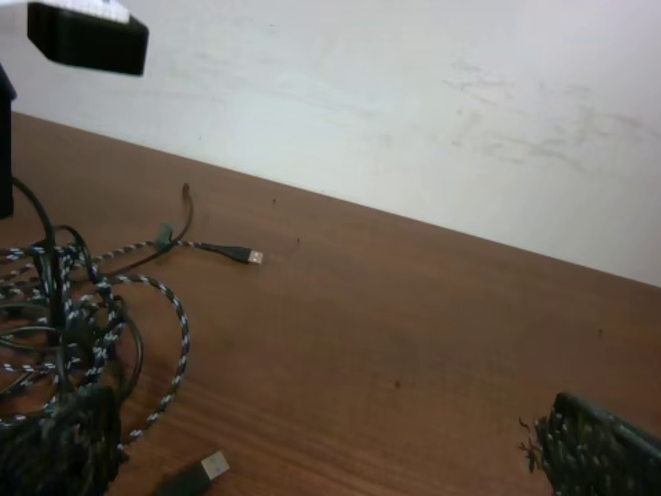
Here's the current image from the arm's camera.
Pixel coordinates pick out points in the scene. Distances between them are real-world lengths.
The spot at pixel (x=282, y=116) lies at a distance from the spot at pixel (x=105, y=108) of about 283 mm.
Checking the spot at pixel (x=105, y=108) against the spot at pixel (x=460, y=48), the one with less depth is the spot at pixel (x=460, y=48).
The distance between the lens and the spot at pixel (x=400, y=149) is 590 mm.
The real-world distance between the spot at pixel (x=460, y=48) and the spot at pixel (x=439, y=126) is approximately 92 mm.
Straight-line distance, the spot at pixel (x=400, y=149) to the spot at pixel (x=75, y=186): 402 mm.
